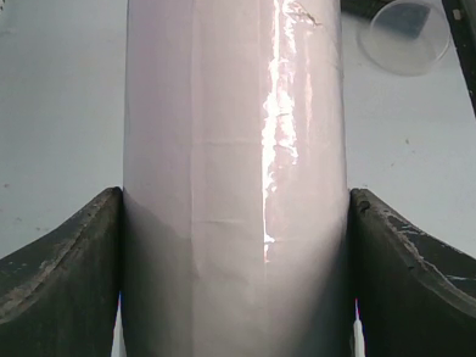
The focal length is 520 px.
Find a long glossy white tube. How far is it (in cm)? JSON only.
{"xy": [234, 300], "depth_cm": 11.1}
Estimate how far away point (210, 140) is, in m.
0.119
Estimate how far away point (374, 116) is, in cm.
39.2
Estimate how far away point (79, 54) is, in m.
0.424
